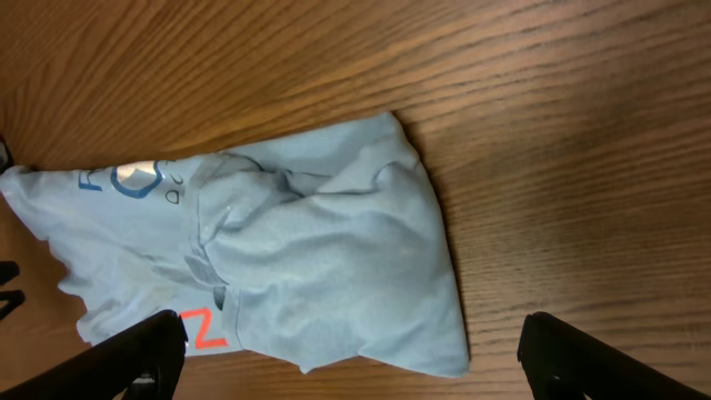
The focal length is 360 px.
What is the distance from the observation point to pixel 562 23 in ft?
0.539

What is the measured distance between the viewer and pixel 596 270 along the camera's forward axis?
0.188m

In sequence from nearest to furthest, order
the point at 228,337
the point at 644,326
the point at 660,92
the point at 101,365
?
the point at 101,365 < the point at 660,92 < the point at 644,326 < the point at 228,337

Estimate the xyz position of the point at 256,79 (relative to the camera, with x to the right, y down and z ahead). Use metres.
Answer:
(-0.066, -0.082, 0.248)

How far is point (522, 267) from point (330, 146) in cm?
13.7

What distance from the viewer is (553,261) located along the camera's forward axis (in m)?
0.196

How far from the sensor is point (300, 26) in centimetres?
22.2

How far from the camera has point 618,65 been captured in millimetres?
160

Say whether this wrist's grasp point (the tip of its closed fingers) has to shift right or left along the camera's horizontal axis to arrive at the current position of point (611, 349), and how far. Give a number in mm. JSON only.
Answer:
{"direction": "right", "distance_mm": 51}

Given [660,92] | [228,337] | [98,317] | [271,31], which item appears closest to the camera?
[660,92]

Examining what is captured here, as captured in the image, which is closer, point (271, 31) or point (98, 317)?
point (271, 31)

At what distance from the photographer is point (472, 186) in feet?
0.669

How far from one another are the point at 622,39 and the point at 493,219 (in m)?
0.102

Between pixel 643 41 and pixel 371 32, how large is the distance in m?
0.128

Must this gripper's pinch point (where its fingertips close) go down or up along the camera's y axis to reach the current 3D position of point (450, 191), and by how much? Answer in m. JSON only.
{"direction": "up", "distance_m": 0.039}

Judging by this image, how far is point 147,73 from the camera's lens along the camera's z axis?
0.964ft

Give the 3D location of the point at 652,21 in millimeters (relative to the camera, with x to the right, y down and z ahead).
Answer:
(127, -75, 151)

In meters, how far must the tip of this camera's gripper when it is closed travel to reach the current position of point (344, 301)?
0.145

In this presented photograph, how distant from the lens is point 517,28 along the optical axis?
0.173 metres

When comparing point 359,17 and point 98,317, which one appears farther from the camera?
point 98,317

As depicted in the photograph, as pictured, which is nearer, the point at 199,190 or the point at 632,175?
the point at 632,175

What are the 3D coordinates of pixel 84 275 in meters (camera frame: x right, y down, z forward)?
(-0.313, 0.090, 0.418)

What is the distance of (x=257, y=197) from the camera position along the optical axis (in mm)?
233

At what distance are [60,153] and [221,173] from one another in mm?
271

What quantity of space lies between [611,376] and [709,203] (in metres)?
0.152

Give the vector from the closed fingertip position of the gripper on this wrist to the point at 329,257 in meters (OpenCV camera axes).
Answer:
(-0.014, 0.001, 0.129)

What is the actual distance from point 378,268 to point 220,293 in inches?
6.06
